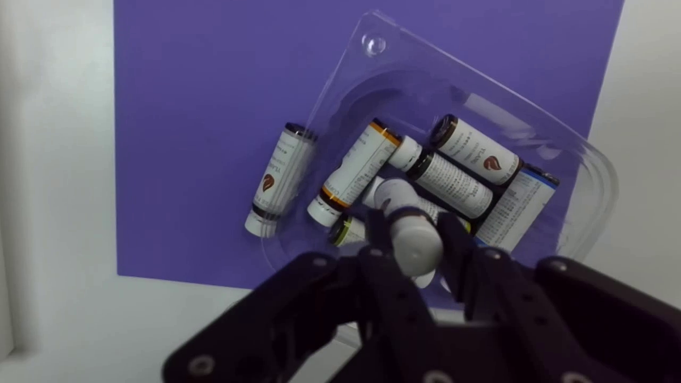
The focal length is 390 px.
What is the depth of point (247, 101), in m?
0.268
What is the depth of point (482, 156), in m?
0.255
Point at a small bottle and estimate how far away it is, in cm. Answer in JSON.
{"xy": [372, 149], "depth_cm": 25.1}
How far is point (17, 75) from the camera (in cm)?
26.0
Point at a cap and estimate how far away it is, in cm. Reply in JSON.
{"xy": [417, 242], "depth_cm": 15.5}
